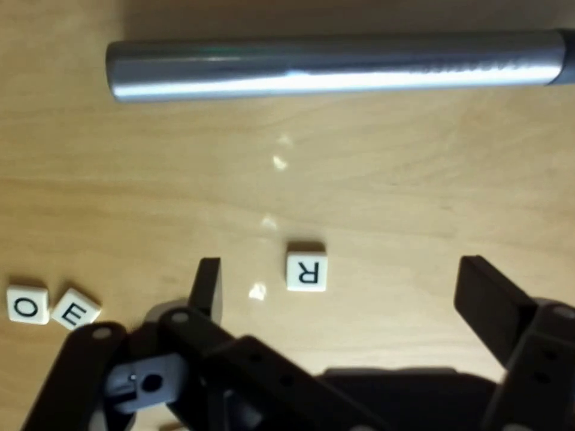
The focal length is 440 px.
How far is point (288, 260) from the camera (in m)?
0.200
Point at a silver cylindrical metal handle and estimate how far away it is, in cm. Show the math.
Position in the image: (159, 70)
Edges: (107, 72), (563, 60)
Size in the image = sqrt((563 - 107)^2 + (72 - 60)^2) = 456 px
Actual size: about 15.5 cm
Depth = focal length * actual size / size in the image = 440 * 15.5 / 456 = 15.0 cm
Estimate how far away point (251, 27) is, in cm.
16.7
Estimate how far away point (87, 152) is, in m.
0.187
